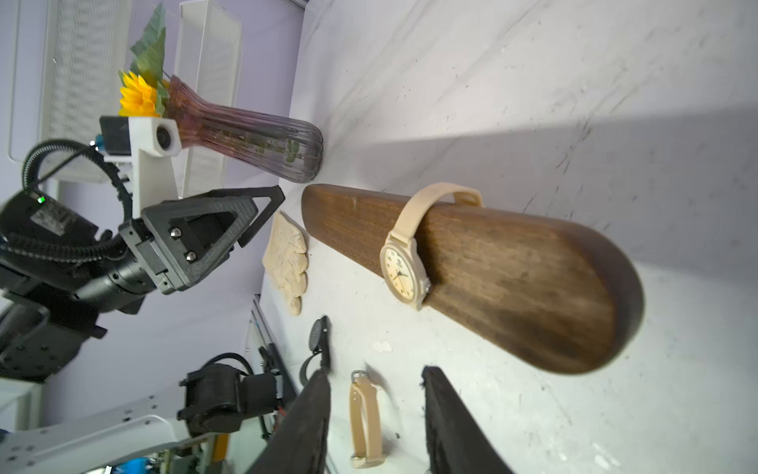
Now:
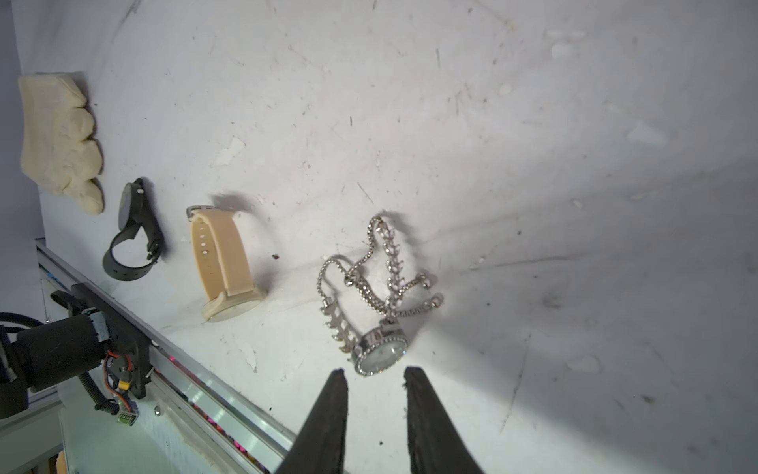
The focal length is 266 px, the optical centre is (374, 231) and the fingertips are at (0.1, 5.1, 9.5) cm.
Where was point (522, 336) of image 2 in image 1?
out of view
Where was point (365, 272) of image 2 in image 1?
out of view
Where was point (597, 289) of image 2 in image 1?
out of view
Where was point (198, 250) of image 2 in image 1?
[352, 408]
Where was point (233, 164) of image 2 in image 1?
[382, 355]
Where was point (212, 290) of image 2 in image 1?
[358, 447]
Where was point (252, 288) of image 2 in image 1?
[380, 457]
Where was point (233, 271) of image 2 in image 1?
[372, 444]
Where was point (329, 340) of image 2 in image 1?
out of view
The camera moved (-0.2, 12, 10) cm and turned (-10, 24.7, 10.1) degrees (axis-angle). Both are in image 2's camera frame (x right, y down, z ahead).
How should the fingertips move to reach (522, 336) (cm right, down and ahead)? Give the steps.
Same point in image 1: out of view, so can't triangulate
Estimated depth ≈ 10.3 cm
Right of the camera ≈ 5.7 cm
Down from the camera ≈ 3.8 cm
From the fingertips = (right, down, depth) − fingertips = (5.7, 3.8, 10.3) − (0.1, 5.1, 9.5) = (5.6, -1.3, 0.8) cm
Between the fingers? no
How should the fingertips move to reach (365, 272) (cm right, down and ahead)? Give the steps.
Same point in image 1: out of view, so can't triangulate
Estimated depth ≈ 13.5 cm
Right of the camera ≈ -0.5 cm
Down from the camera ≈ 1.9 cm
From the fingertips = (right, down, depth) − fingertips = (-0.5, 1.9, 13.5) − (0.1, 5.1, 9.5) = (-0.6, -3.2, 4.0) cm
Between the fingers? no
